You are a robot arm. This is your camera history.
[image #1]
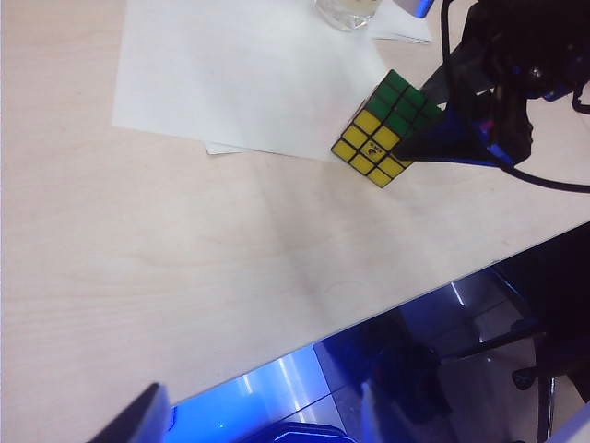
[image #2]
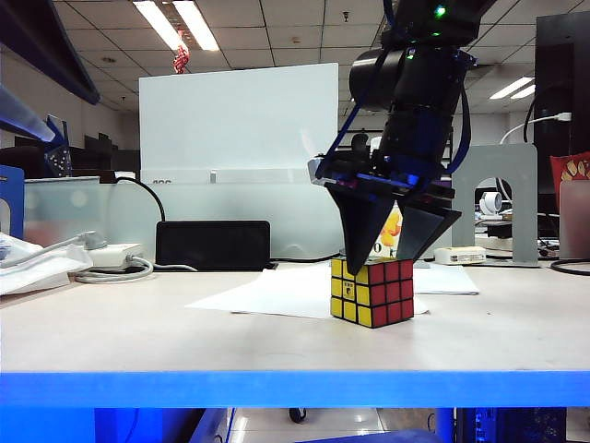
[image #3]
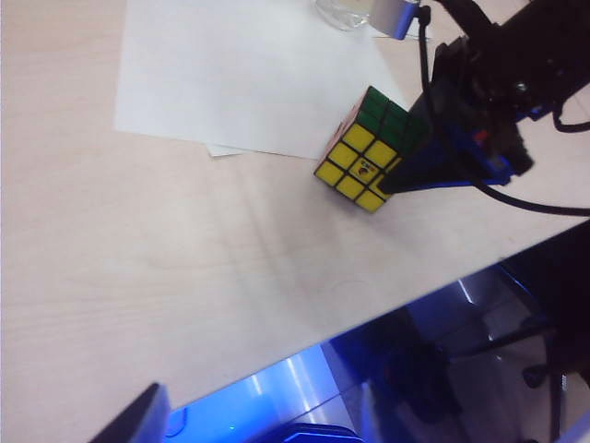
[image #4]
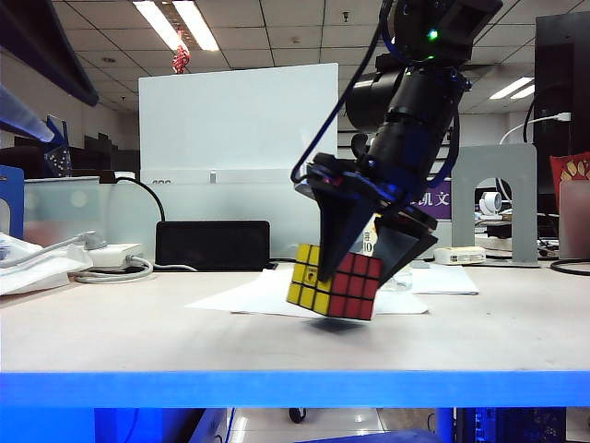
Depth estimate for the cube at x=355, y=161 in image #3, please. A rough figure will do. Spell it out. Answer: thirty-one centimetres
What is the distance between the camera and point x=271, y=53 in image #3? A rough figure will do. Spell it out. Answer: thirty-seven centimetres
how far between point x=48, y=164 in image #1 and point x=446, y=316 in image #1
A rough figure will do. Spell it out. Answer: one hundred twenty-three centimetres
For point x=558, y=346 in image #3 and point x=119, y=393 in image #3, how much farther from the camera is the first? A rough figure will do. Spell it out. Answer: sixty-five centimetres
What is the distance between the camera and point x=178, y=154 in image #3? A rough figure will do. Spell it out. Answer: thirty centimetres
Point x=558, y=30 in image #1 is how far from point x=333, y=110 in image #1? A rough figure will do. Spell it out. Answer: nineteen centimetres
